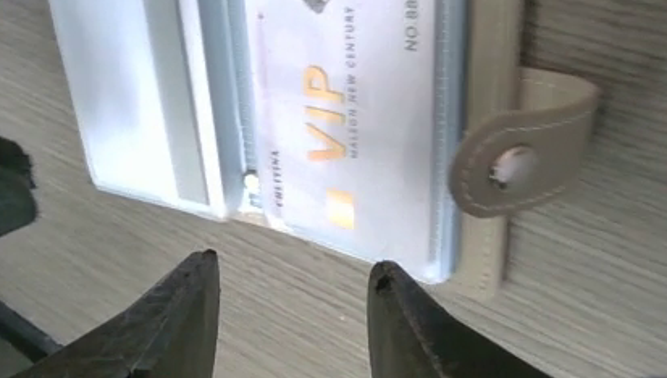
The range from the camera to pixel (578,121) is 13 centimeters.
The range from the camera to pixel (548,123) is 13 centimeters.
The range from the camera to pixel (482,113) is 16 centimeters.
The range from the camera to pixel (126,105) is 21 centimeters.
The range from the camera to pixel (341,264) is 21 centimeters.
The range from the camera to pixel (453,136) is 16 centimeters.
